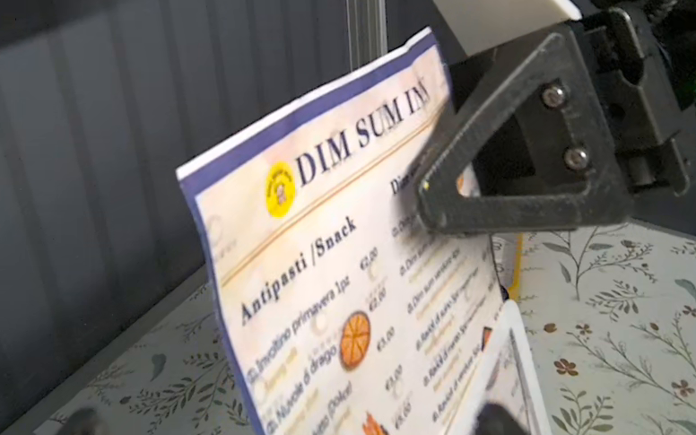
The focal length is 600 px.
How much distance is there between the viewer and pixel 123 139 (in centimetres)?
52.6

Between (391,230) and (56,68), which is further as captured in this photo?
(56,68)

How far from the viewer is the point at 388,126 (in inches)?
6.89

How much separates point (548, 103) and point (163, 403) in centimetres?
41.3

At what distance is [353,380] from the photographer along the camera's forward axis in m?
0.166

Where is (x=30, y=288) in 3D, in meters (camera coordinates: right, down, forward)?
(-0.264, 0.053, 0.494)

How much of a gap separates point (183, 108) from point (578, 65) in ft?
1.472

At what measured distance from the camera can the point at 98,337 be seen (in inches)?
22.52

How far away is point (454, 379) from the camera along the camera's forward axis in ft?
0.705

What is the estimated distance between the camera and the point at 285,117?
0.465ft

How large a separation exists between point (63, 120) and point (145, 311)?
22.0cm

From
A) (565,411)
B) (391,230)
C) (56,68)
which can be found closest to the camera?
(391,230)

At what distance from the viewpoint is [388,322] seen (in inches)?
7.03

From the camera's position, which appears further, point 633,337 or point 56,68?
point 633,337

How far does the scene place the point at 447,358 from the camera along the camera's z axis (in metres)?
0.209

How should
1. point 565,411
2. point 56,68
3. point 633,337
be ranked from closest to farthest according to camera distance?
1. point 56,68
2. point 565,411
3. point 633,337

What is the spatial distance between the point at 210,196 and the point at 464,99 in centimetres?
11.6

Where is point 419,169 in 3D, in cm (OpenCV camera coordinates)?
(2.1, -1.5, 18.8)

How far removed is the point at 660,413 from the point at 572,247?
0.587ft

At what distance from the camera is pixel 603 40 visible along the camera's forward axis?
206 millimetres

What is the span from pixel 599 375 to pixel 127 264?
1.349 feet

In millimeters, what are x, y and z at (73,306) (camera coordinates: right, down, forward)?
(-246, 71, 536)
